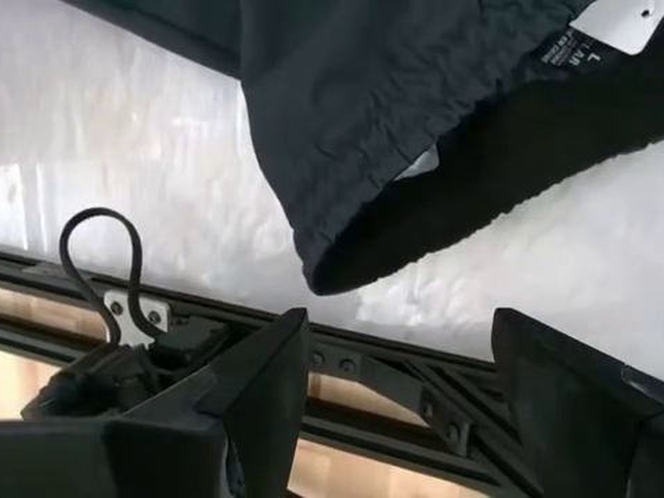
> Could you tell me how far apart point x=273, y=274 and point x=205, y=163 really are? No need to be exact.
8 cm
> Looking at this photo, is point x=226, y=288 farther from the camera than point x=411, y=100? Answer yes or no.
Yes
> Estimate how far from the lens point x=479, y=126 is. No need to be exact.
20 cm
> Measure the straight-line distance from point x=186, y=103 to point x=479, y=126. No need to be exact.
18 cm
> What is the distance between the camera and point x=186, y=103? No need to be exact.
29 cm
